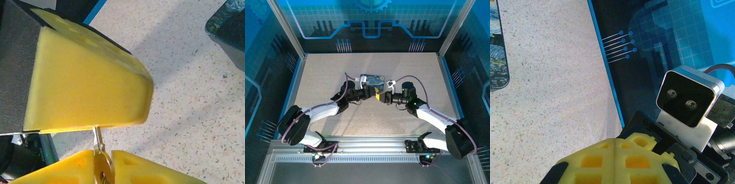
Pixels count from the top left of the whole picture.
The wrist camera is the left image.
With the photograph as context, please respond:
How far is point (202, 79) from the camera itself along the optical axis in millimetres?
312

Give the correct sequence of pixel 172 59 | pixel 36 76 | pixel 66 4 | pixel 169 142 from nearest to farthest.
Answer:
pixel 36 76 → pixel 169 142 → pixel 172 59 → pixel 66 4

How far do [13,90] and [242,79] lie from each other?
0.264 m

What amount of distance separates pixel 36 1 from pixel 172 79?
252 mm

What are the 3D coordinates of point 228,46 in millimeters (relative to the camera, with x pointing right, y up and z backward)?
(99, 43, -223)

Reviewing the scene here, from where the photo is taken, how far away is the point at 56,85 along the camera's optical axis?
0.071 meters

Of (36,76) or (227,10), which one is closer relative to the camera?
(36,76)

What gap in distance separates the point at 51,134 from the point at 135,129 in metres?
0.240

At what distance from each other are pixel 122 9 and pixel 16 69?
1.696 feet

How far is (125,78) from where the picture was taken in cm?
7.3

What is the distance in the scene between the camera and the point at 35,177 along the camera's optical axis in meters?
0.069

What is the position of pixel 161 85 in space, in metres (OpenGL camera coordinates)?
(0.058, 0.010, -0.355)

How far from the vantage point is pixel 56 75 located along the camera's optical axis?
0.230 ft

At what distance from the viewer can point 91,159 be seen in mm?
82

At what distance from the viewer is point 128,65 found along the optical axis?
0.077m

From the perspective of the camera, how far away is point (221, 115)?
0.274 m

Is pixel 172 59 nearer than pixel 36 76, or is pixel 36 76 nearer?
pixel 36 76

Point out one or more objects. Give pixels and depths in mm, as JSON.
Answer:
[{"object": "key", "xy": [99, 145], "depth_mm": 85}]
